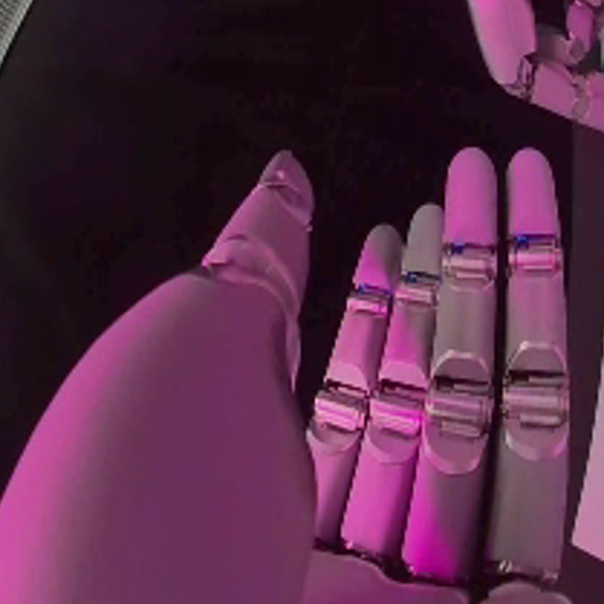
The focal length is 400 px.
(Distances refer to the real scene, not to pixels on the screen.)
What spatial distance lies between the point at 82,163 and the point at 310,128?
54.0 centimetres

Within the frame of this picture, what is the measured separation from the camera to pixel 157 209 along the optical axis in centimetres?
71.8

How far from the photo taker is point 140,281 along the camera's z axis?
0.687 meters

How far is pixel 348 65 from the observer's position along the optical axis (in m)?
0.694

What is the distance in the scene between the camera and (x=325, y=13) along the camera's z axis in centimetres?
73.6

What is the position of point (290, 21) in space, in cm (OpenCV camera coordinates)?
(-1.6, -47.1, 75.2)

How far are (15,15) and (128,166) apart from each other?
41.18 inches

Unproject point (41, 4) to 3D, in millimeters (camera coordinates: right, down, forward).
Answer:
(-948, -916, 1113)

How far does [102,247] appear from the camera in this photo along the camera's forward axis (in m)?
0.730

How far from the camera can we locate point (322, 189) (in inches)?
25.71

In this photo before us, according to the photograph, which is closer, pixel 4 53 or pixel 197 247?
pixel 197 247

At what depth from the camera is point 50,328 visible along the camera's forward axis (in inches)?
28.09

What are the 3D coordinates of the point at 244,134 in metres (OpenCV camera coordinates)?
(-0.105, -0.253, 0.711)

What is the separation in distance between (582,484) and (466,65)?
61.8cm

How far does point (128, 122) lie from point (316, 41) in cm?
43.4

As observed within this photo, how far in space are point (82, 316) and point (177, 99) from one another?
0.416 m

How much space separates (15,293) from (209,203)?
0.518 metres

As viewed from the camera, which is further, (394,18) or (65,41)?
(65,41)

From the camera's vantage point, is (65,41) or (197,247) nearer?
(197,247)

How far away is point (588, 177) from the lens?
289 mm

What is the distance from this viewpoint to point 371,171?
637 millimetres
